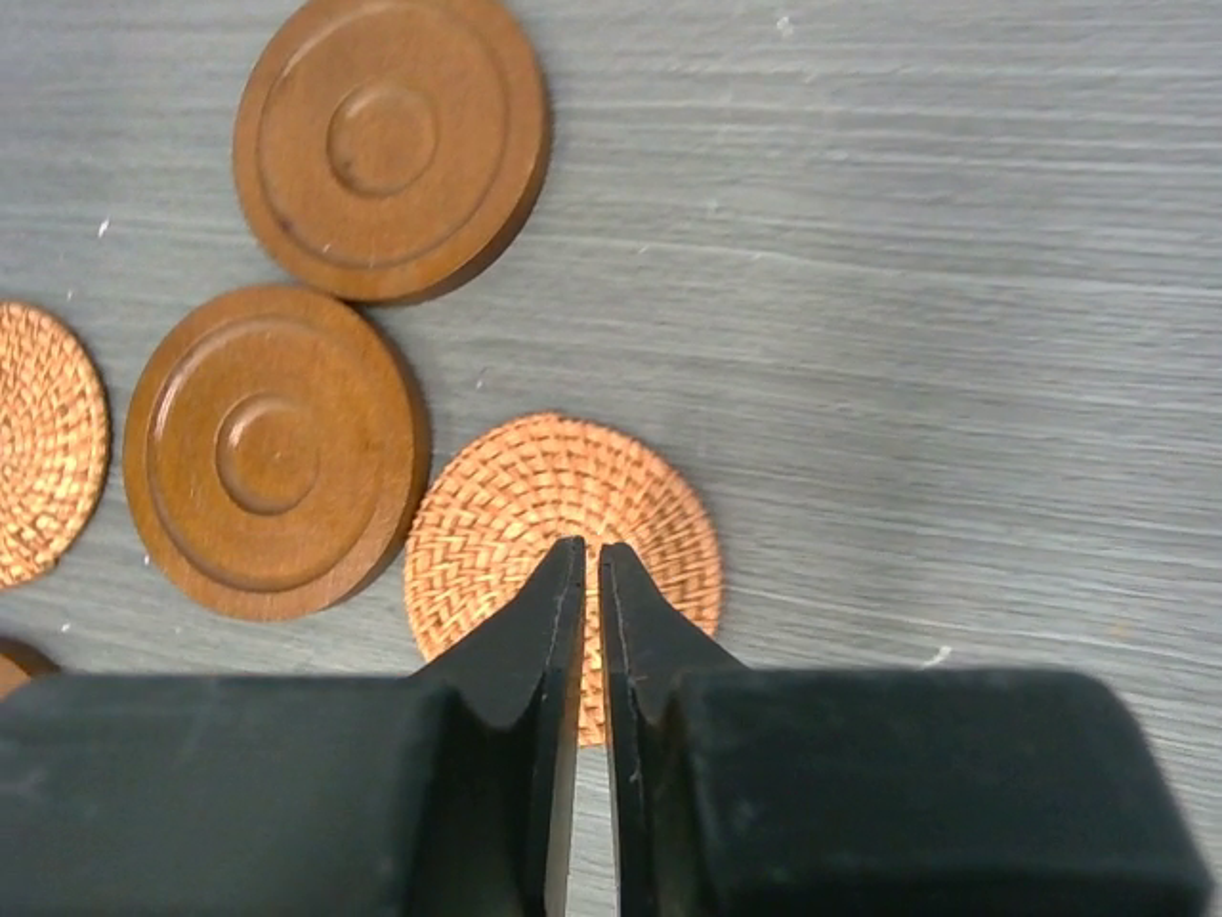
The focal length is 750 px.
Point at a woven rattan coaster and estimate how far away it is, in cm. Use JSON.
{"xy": [52, 402], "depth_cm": 26.9}
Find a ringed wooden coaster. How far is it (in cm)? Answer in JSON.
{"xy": [277, 434], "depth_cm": 24.6}
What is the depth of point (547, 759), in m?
0.083
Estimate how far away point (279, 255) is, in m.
0.245
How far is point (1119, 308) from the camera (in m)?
0.198
